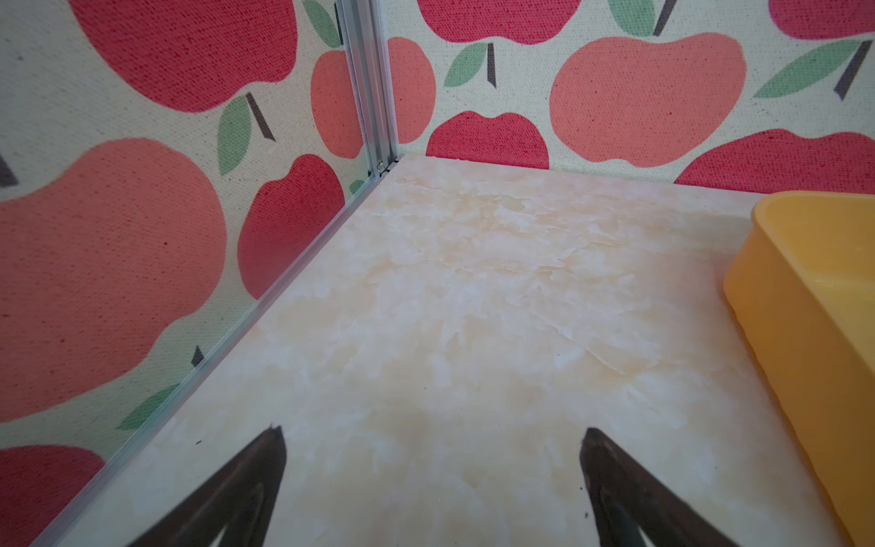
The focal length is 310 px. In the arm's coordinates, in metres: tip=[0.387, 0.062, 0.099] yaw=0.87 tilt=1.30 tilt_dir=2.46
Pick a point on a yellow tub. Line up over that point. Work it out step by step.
Yellow tub: at (782, 274)
Spot straight below the gripper: (443, 517)
Error right in the image ~ 0.201 m
Error up in the image ~ 0.089 m
Image right, in the arm's axes = (cos(yaw), sin(yaw)) = (cos(0.87), sin(0.87)) = (0.645, 0.764)
Image up, in the arm's axes = (-sin(yaw), cos(yaw)) = (-0.764, 0.645)
Move = error right * image right + error up * image up = 0.201 * (0.645, 0.764) + 0.089 * (-0.764, 0.645) = (0.062, 0.211) m
Goal = tip + move = (0.387, 0.062) + (0.062, 0.211) = (0.449, 0.273) m
Distance to move = sqrt(0.062**2 + 0.211**2) = 0.220 m
Lined up to begin with (within 0.02 m)? 0.220 >= 0.02, so no
